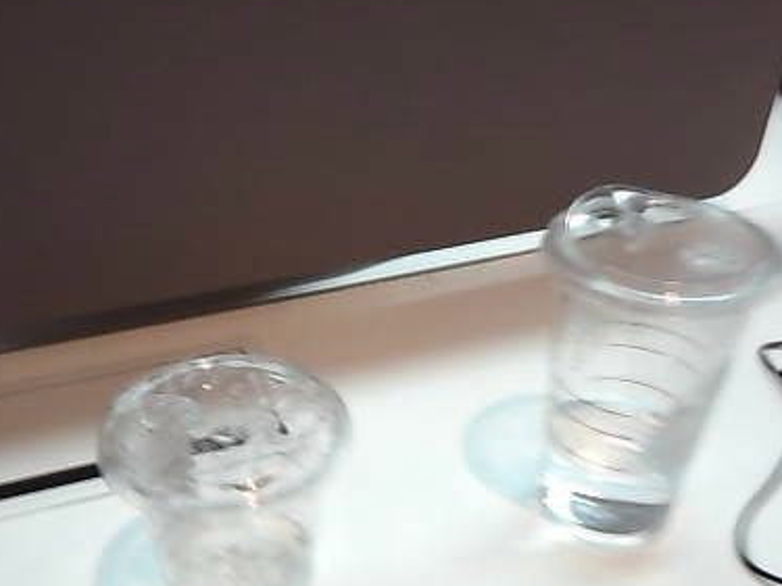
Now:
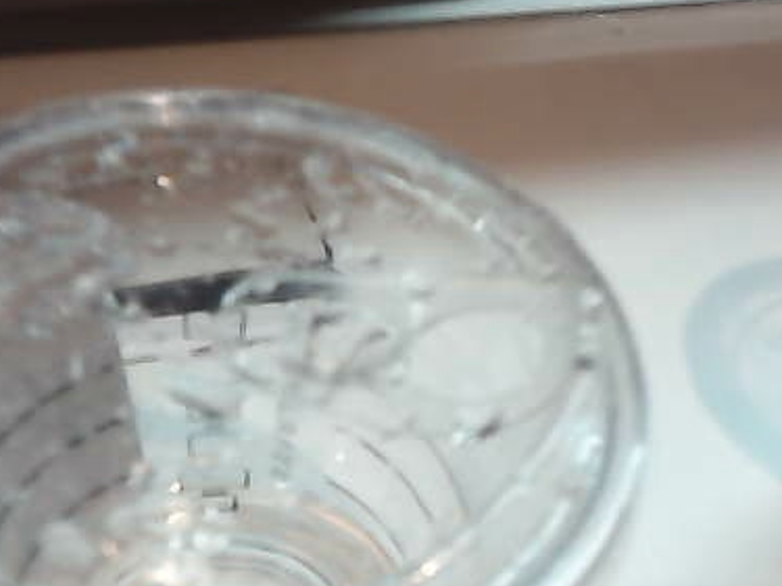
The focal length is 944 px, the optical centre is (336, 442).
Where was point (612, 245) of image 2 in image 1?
[427, 398]
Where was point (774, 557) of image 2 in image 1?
[495, 529]
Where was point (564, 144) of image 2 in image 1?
[404, 349]
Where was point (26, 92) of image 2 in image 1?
[111, 355]
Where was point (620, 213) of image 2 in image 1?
[433, 382]
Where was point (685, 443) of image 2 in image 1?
[457, 486]
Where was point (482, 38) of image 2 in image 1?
[360, 295]
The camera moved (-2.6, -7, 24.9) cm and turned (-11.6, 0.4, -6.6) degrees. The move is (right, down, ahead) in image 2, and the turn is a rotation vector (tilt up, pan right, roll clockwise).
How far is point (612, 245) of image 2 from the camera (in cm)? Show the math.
Match in image 1: (427, 398)
Lens distortion: small
Corrected for the turn = (427, 398) rotated by (11.6, -0.4, 6.6) degrees = (439, 213)
Shift in x = 439 - 612 = -173 px
Pixels from centre = 439 - 336 = 103 px
Depth = (focal length * move right - pixels from centre * move ahead) / shift = (944 * (-2.6) - 103 * 24.9) / (-173) = (-2454.4 - 2564.7) / (-173) = -5019.1 / (-173) = 29.0 cm
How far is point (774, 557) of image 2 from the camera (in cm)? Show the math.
Match in image 1: (495, 529)
Lens distortion: small
Corrected for the turn = (495, 529) rotated by (11.6, -0.4, 6.6) degrees = (488, 355)
Shift in x = 488 - 774 = -286 px
Pixels from centre = 488 - 336 = 152 px
Depth = (focal length * move right - pixels from centre * move ahead) / shift = (944 * (-2.6) - 152 * 24.9) / (-286) = (-2454.4 - 3784.8) / (-286) = -6239.2 / (-286) = 21.8 cm
